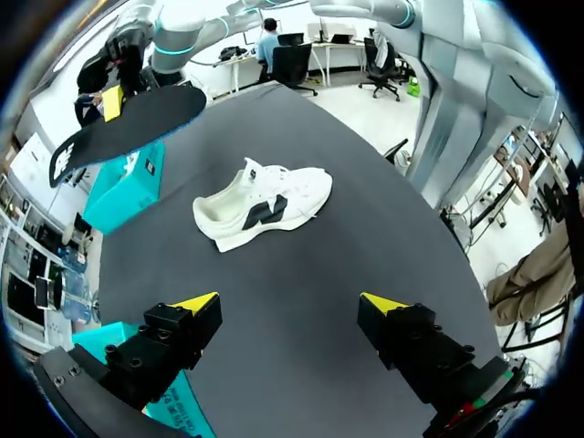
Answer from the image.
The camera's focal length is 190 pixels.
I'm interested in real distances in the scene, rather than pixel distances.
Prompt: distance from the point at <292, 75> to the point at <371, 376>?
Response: Roughly 262.9 centimeters

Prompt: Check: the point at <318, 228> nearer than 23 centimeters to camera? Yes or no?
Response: No

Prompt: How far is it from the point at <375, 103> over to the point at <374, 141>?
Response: Roughly 102.0 centimeters

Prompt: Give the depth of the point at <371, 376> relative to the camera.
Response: Roughly 23.2 centimeters

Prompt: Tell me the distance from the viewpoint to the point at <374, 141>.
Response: Roughly 161.3 centimeters

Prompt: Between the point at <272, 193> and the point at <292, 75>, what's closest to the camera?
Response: The point at <272, 193>

